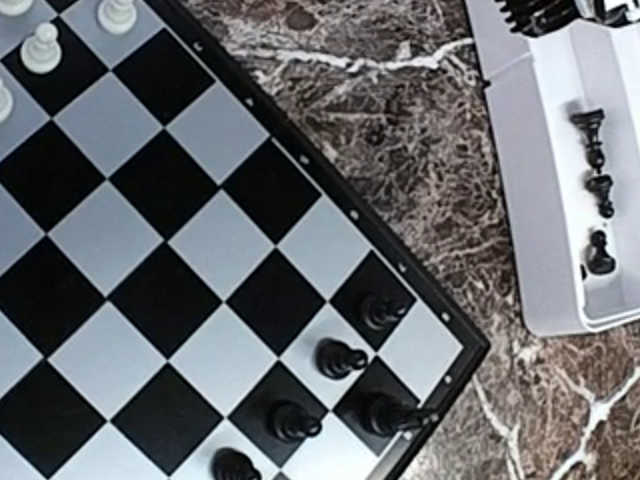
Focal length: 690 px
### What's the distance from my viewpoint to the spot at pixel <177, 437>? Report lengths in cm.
The camera is 24.5 centimetres from the spot at pixel <177, 437>.

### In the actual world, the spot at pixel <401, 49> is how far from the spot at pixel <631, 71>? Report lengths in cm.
Approximately 18.9 centimetres.

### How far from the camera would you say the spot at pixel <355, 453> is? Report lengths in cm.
That's 27.7 centimetres.

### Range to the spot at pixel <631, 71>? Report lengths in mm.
I'd estimate 423 millimetres.

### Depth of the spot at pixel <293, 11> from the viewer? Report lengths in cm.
31.7 centimetres, roughly.

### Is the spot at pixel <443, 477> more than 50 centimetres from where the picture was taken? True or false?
false

